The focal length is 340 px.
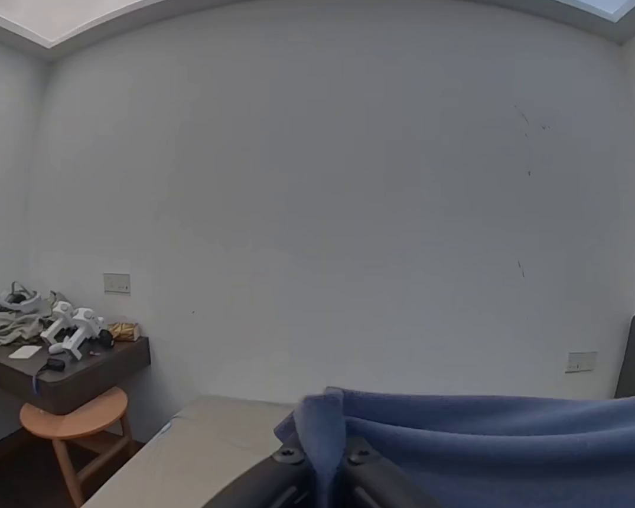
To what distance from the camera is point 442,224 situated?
4.010 feet

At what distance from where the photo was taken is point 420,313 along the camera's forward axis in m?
1.25

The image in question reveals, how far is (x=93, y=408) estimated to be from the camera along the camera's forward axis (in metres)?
0.96

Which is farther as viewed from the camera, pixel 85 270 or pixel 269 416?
pixel 85 270

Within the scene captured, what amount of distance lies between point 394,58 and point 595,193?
1026mm

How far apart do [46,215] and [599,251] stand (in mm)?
2786

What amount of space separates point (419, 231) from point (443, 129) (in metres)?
0.42

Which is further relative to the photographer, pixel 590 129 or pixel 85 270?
pixel 85 270

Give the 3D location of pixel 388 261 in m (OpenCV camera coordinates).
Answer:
(0.272, 0.028, 1.257)

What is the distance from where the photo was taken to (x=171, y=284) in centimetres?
139.3

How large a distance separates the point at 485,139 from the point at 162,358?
1701mm

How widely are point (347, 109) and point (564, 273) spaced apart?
3.653 feet

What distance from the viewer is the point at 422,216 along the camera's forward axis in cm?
123.2

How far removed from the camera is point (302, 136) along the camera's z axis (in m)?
1.29

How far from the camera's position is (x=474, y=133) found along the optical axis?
1189mm

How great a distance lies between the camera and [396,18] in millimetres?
1211

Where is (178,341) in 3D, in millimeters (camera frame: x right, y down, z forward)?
(-633, 387, 1401)

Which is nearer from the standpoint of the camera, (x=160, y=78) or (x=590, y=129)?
(x=590, y=129)

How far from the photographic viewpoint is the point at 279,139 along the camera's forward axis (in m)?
1.30

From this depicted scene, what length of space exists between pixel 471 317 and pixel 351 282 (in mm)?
499

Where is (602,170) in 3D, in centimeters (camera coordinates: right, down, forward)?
(124.1, -40.6, 110.1)
